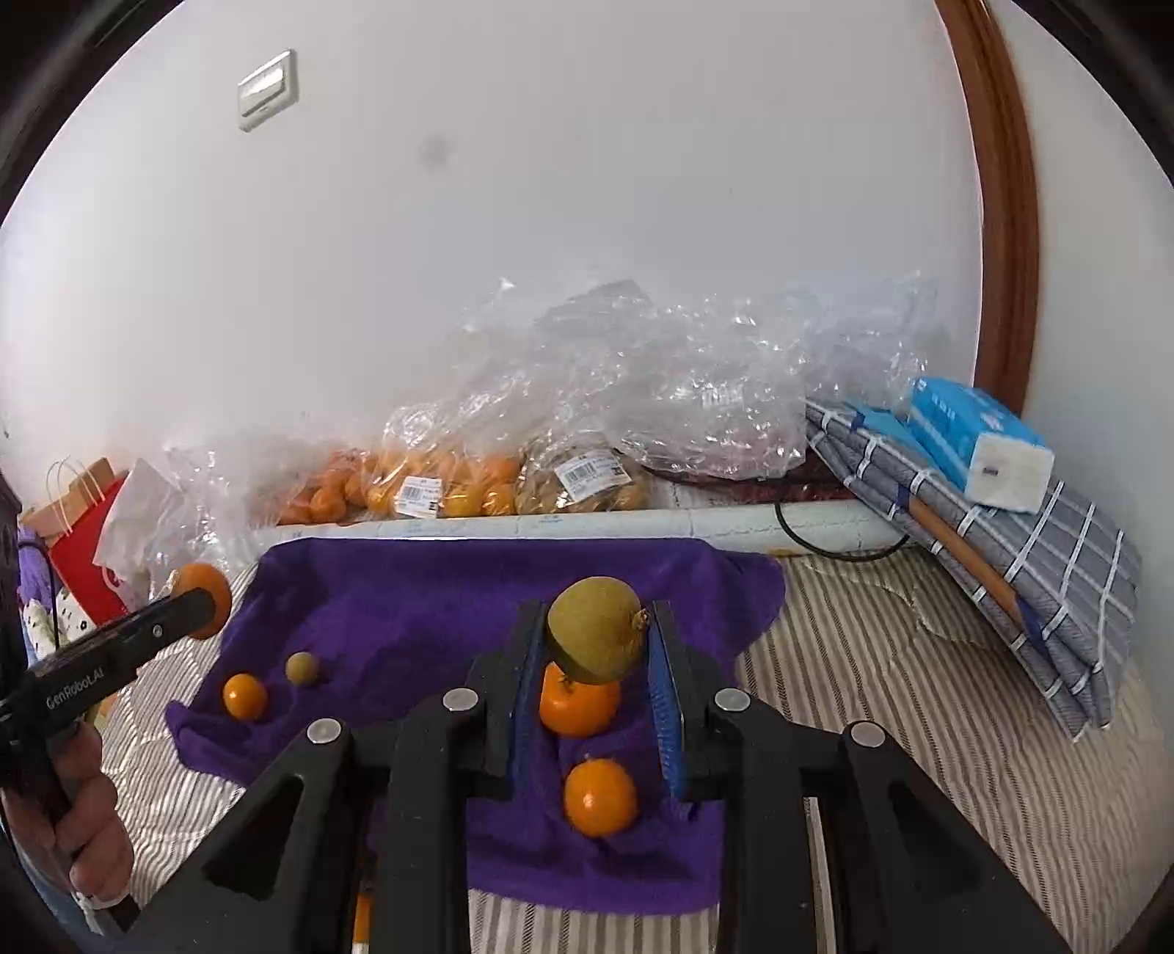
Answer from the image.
Flicking between left and right images of a stereo camera here, which would appear to jump less: the blue tissue pack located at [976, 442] or the orange located at [596, 793]? Answer in JSON.
=> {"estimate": "the blue tissue pack"}
To widen the gap between the blue tissue pack and the orange located at [596, 793] by moving only the blue tissue pack, should it be shoved left or right in the image? Answer in JSON.
=> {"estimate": "right"}
Which way, right or left in the image, would the blue tissue pack be shoved if the orange located at [596, 793] were pushed straight into it? Answer in JSON.
=> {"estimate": "right"}
If the two objects were actually the same size, which would look smaller in the image, the blue tissue pack or the yellow-green fruit located at [596, 621]? Answer in JSON.
=> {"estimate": "the blue tissue pack"}
